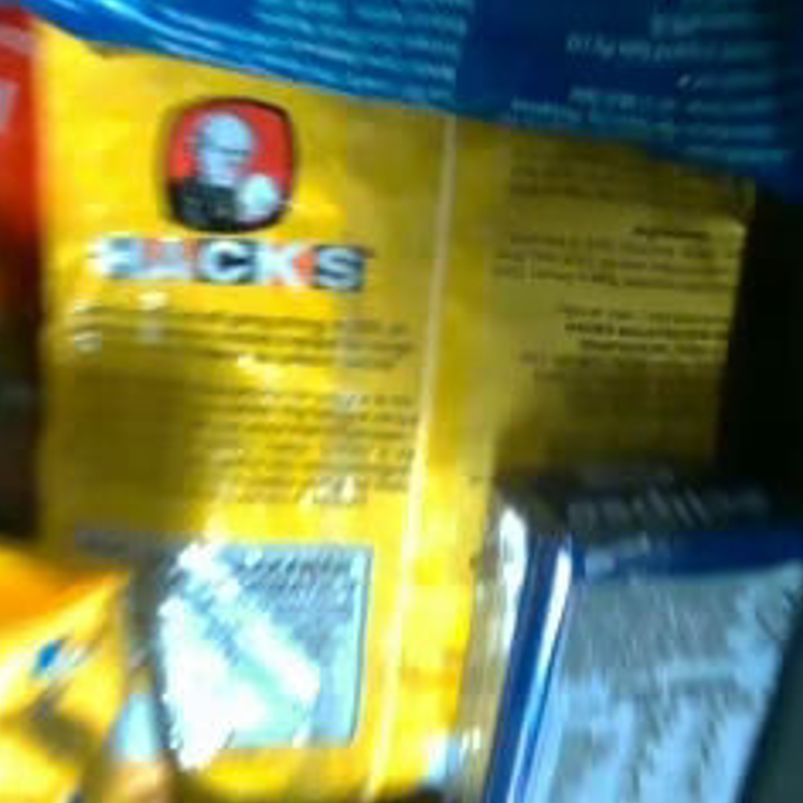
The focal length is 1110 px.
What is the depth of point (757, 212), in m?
0.152
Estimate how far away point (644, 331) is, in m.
0.144
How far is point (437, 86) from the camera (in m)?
0.128
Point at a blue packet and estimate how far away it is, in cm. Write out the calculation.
Pixel: (644, 559)
Opposite edges: (459, 708), (751, 757)
Size in the image = √((751 - 459)² + (757 - 708)²) = 296 px
Actual size ≈ 3.9 cm
Distance = focal length × actual size / size in the image = 1110 × 3.9 / 296 = 14.6 cm
